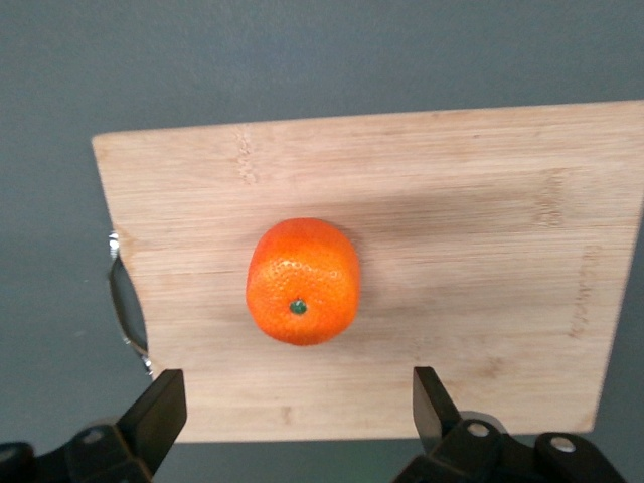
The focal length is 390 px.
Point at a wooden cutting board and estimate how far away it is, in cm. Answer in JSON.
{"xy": [453, 200], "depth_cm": 23.8}
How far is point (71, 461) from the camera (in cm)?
9.5
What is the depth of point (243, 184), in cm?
23.8
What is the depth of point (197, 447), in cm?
32.7
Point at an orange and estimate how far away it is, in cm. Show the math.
Pixel: (303, 282)
Endpoints: (303, 218), (303, 345)
Apparent size = 345 - 218 = 127 px
True size ≈ 7.1 cm
Distance from the camera = focal length · true size / apparent size = 390 · 7.1 / 127 = 21.8 cm
